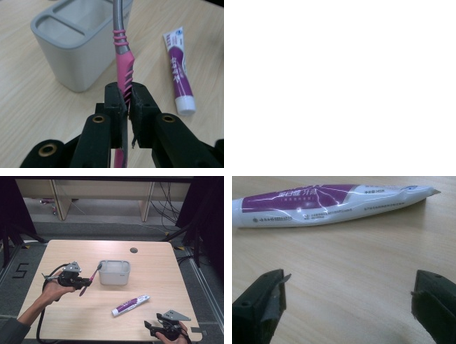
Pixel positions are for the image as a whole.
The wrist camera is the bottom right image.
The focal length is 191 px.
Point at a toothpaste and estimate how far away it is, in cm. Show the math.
Position in the image: (321, 203)
Edges: (328, 185), (333, 222)
Size in pixels = √((333 − 328)² + (222 − 185)²) = 37 px
Physical size ≈ 3.4 cm
Distance = focal length × physical size / size in pixels = 191 × 3.4 / 37 = 17.6 cm
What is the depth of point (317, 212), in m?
0.177
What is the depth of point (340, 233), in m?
0.183
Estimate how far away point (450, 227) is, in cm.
16.6
